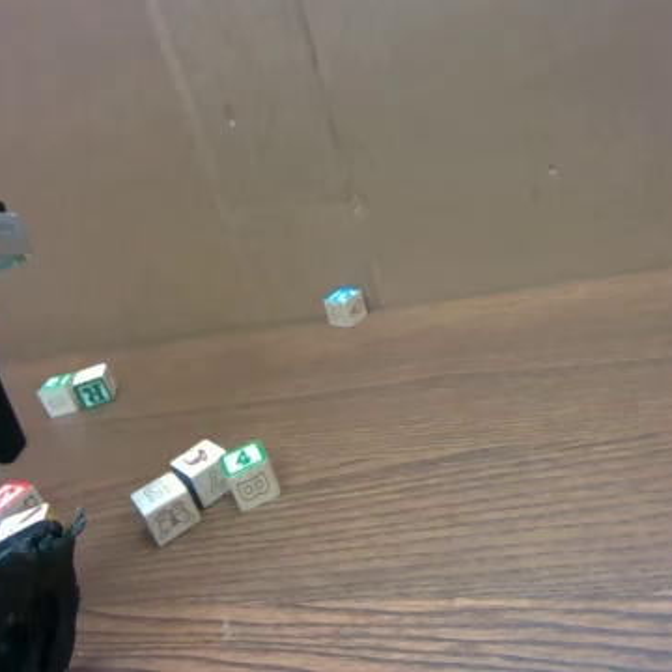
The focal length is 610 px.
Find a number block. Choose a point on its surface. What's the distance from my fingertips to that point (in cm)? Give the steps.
Where the fingertips would meet: pixel (392, 556), depth ≈ 9.5 cm
Number block: pixel (247, 467), depth ≈ 39.6 cm
Ahead = object depth − fingertip depth = 39.6 − 9.5 = 30.1 cm
Right of the fingertips ≈ -9.6 cm
Down from the fingertips ≈ 5.3 cm
Distance = √(ahead² + right² + down²) = √(30.1² + (-9.6)² + 5.3²) = 32.0 cm
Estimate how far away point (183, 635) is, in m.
0.32
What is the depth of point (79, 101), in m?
0.61
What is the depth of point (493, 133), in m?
0.55
